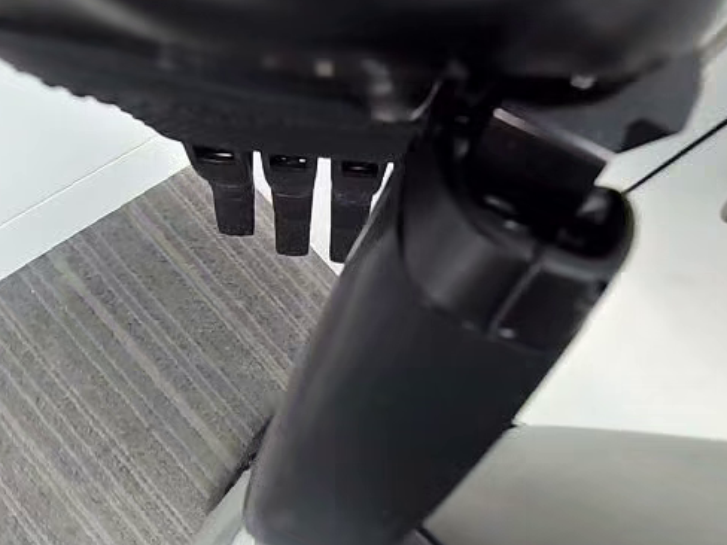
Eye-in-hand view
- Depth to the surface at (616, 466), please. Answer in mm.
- around 88 mm
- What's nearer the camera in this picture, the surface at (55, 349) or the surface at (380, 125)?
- the surface at (380, 125)
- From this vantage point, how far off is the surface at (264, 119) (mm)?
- around 64 mm
